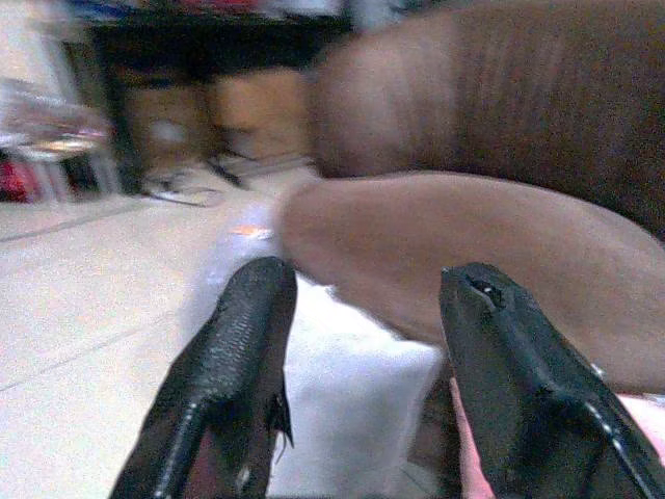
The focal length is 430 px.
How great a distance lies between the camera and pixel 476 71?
35.54 inches

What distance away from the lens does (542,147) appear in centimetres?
85.4

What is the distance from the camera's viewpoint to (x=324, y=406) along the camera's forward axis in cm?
48.6

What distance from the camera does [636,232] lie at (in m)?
0.710

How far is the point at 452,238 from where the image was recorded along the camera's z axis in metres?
0.617

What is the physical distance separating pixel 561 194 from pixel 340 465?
68.4cm

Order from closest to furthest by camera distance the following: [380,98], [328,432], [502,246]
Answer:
[328,432], [502,246], [380,98]

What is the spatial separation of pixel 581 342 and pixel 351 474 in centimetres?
29.8

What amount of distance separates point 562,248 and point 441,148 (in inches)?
17.41

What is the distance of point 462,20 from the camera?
927mm

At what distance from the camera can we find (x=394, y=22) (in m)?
0.951

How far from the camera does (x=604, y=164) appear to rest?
79.6 centimetres

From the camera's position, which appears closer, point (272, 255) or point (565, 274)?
point (565, 274)

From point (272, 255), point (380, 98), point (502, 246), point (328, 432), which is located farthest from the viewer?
point (380, 98)

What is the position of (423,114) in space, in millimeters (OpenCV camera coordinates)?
(193, -294, 936)

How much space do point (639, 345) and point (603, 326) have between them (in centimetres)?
3.8

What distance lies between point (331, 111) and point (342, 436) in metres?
0.648

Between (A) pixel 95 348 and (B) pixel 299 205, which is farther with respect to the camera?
(A) pixel 95 348

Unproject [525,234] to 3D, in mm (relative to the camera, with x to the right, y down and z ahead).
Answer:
(278, -20, 621)

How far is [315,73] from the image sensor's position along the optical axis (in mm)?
926

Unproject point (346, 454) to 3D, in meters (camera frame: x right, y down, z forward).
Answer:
(0.012, 0.237, 0.483)

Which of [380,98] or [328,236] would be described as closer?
[328,236]

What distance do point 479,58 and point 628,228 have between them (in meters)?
0.455
